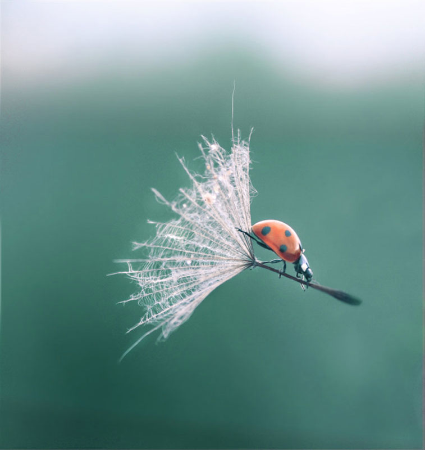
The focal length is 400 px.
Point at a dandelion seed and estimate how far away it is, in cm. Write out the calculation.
Location: (201, 242)
Edges: (122, 357), (248, 139)
Size in the image = sqrt((248 - 122)**2 + (357 - 139)**2) = 252 px
True size ~ 2.7 cm
Depth = focal length * true size / size in the image = 400 * 2.7 / 252 = 4.3 cm
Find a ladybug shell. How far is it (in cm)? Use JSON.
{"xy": [279, 239], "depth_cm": 4.1}
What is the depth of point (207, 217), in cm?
4.3
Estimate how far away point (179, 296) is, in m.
0.042
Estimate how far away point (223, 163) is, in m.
0.043
